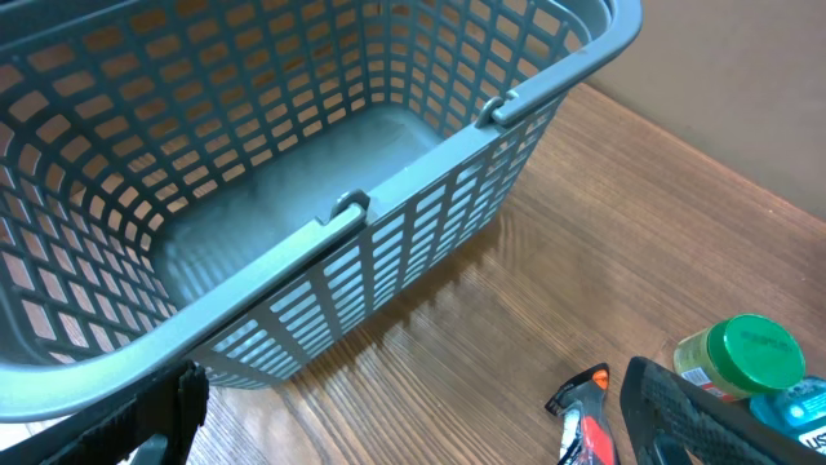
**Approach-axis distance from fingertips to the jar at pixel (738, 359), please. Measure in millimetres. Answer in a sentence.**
The jar at pixel (738, 359) lies ahead of the gripper tips, along the gripper axis, by 202 mm.

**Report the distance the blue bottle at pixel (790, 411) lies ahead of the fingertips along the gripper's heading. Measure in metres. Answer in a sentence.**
Looking down the gripper's axis, the fingertips are behind the blue bottle at pixel (790, 411) by 0.18 m.

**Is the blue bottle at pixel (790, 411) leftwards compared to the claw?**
Nope

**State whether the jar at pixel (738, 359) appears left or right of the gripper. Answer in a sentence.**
With respect to the fingers, the jar at pixel (738, 359) is located on the right.

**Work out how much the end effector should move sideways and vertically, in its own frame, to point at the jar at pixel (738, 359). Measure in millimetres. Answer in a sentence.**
In the gripper's frame, pointing the fingers straight at the jar at pixel (738, 359) calls for a shift of 281 mm to the right and 182 mm down.

